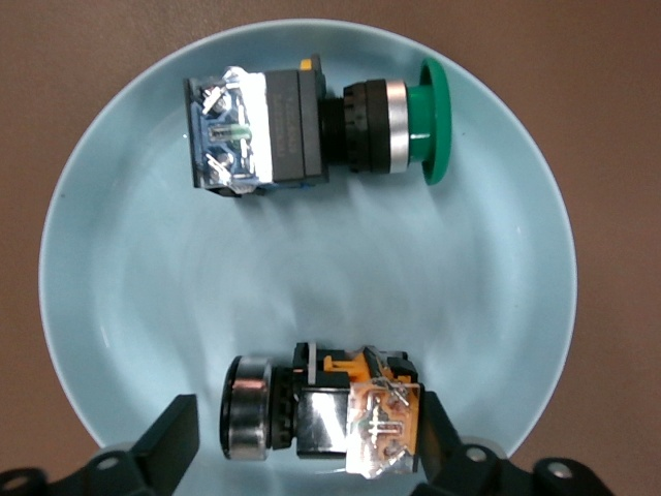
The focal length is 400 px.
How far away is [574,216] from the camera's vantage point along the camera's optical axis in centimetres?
15.2

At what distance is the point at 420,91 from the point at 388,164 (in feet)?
0.08

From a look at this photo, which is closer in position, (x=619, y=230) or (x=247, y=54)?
(x=247, y=54)

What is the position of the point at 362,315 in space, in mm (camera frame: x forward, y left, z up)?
(157, -11, -25)

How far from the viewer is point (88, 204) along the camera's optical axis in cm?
14.1

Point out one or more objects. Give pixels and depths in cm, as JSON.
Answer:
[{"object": "orange switch", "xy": [321, 414], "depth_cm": 13.3}, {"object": "light blue plate", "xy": [125, 280], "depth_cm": 15.4}]

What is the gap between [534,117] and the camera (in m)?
0.15

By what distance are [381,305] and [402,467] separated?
0.06 meters

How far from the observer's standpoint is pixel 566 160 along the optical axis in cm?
14.9

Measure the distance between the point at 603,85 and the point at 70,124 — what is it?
199 millimetres

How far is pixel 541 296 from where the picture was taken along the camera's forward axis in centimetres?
14.5

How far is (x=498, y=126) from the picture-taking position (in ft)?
0.43

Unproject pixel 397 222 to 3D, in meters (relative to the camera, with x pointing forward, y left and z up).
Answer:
(0.151, -0.024, 0.011)

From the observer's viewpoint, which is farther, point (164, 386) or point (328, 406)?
point (164, 386)

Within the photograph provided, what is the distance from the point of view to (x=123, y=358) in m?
0.16

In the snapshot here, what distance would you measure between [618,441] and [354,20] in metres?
0.20

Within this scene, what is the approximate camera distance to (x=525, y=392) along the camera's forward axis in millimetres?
147
